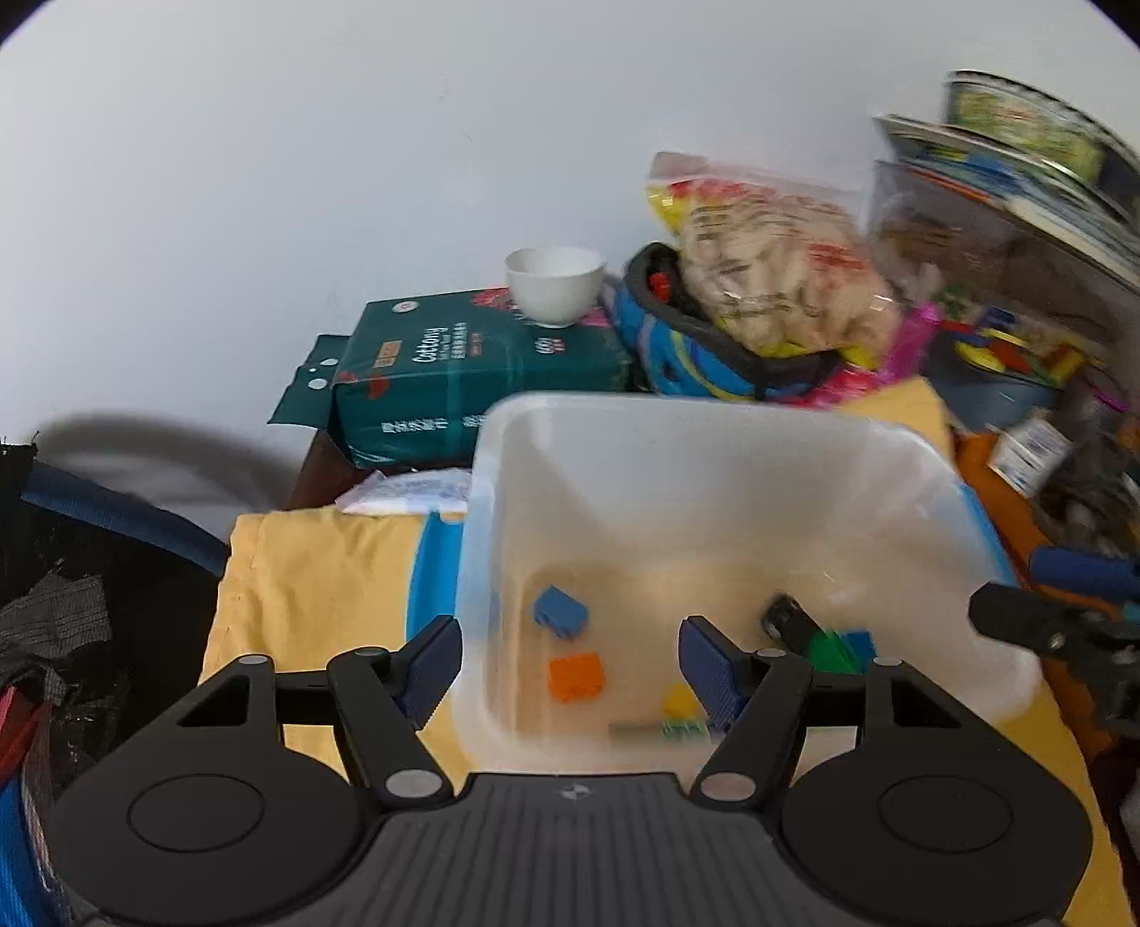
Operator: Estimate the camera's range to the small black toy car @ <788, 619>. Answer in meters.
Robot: ~0.330 m.
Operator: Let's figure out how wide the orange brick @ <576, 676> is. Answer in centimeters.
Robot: ~3.5 cm.
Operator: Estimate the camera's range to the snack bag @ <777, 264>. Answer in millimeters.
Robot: ~434 mm.
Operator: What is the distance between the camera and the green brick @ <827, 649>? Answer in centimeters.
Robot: ~30.7 cm.
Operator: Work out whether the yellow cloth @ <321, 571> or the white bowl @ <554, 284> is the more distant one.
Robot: The white bowl.
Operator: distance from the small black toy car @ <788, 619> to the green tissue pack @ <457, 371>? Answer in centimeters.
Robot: ~32.4 cm.
